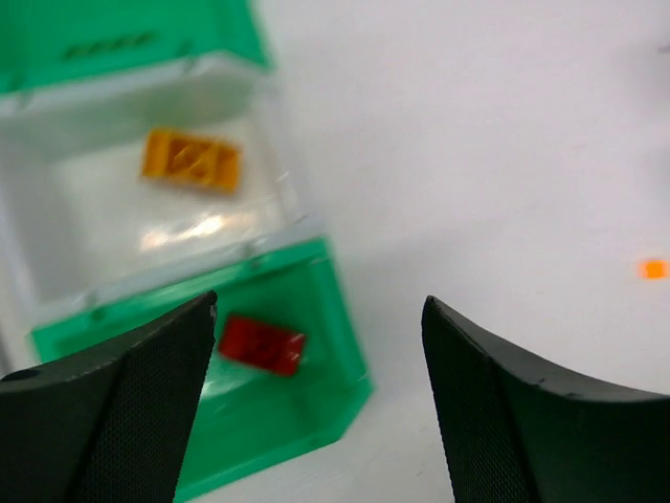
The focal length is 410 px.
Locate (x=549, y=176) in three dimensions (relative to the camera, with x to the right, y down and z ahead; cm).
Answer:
(20.0, -7.2, 37.8)

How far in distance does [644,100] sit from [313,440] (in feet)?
1.47

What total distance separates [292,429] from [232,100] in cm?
22.0

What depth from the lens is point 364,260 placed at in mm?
337

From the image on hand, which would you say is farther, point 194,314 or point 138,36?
point 138,36

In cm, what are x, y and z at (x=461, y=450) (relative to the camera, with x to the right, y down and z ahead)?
(3.3, 5.0, 10.5)

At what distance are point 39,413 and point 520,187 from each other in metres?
0.39

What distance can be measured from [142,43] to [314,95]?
13.3cm

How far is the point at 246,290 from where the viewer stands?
30.9cm

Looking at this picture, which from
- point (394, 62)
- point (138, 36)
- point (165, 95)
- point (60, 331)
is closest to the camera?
point (60, 331)

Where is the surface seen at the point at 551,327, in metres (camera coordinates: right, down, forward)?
(0.200, 0.067, 0.374)

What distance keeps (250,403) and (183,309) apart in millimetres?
203

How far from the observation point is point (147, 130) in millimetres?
283

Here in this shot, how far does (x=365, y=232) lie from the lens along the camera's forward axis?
1.107 feet

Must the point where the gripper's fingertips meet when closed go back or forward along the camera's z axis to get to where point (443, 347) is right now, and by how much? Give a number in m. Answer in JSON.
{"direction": "back", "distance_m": 0.028}

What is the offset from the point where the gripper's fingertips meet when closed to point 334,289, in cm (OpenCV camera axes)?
(0.6, 0.7, 14.0)

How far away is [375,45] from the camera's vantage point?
0.34 meters

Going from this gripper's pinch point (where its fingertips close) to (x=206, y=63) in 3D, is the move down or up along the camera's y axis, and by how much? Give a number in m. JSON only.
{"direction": "up", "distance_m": 0.129}

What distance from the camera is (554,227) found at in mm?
377

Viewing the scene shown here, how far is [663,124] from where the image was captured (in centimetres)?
40.9

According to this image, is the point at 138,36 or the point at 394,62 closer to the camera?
the point at 138,36

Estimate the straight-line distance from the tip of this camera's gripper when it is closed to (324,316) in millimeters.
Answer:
136

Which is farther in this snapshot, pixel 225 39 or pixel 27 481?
pixel 225 39

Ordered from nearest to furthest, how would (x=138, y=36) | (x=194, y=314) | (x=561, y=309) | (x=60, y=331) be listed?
(x=194, y=314) → (x=60, y=331) → (x=138, y=36) → (x=561, y=309)

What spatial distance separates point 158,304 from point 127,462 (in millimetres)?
149

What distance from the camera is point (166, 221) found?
0.30 m

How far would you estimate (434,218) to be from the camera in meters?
0.35
